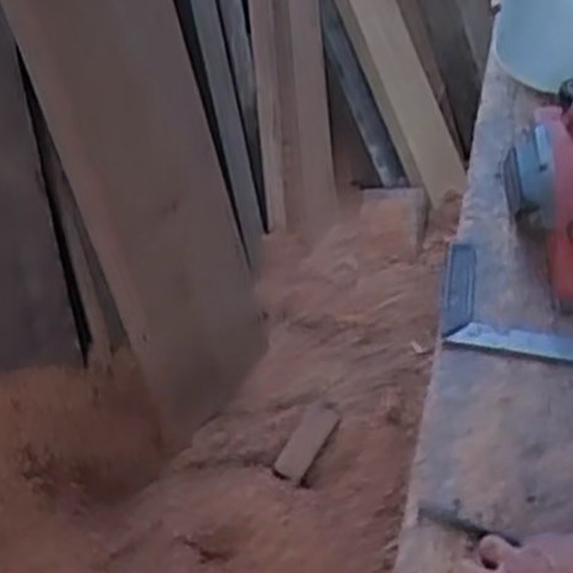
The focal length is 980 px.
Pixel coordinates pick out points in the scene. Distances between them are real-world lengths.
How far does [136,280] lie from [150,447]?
0.662 ft

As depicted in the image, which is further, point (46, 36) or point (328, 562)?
point (328, 562)

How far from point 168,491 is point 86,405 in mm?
139

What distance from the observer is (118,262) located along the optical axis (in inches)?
44.75

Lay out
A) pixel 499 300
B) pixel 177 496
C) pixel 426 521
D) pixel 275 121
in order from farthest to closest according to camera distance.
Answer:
pixel 275 121
pixel 177 496
pixel 499 300
pixel 426 521

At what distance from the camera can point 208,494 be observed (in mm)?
1132

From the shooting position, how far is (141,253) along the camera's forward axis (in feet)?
3.777

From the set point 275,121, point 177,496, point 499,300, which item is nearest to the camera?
point 499,300

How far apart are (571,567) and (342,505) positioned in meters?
0.505

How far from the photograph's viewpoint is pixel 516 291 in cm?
101.8

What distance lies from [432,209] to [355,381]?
59.2 centimetres

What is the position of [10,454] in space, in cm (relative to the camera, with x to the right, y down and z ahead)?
(-29.4, 17.9, 104.5)

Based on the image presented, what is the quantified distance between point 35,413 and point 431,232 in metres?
0.886

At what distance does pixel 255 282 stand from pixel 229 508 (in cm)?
48.5

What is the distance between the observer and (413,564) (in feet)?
2.620

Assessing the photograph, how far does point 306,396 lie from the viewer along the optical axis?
1294 mm

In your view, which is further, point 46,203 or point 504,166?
point 504,166

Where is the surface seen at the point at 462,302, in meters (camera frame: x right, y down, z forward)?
(0.178, 0.016, 0.996)

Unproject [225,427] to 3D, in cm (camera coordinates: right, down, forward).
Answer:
(-7.6, 17.7, 123.8)

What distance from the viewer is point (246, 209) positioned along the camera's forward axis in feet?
4.896

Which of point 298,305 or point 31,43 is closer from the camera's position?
point 31,43

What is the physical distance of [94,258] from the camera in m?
1.116

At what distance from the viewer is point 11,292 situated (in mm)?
1048
